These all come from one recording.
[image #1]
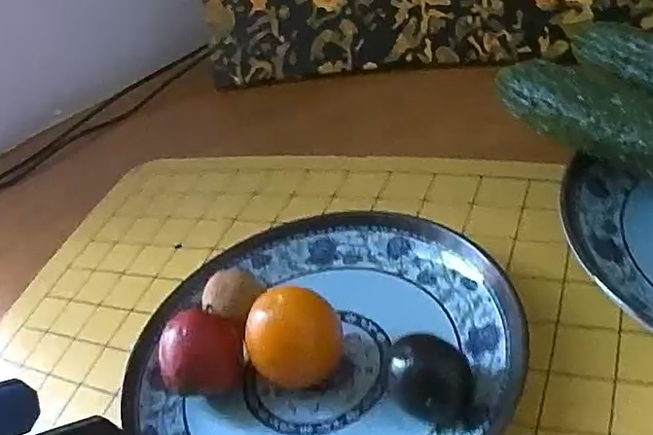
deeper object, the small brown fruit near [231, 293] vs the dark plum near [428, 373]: The small brown fruit
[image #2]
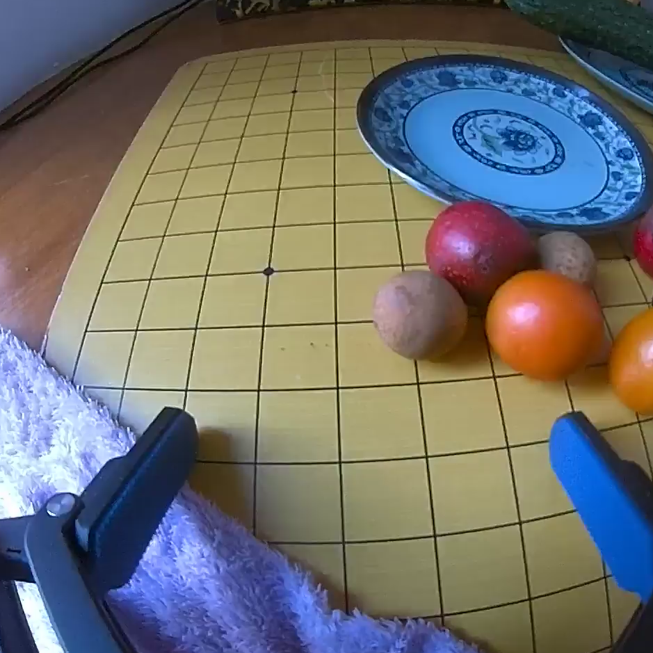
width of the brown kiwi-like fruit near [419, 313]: 2.5 cm
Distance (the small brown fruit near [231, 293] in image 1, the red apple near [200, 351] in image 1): 3.1 cm
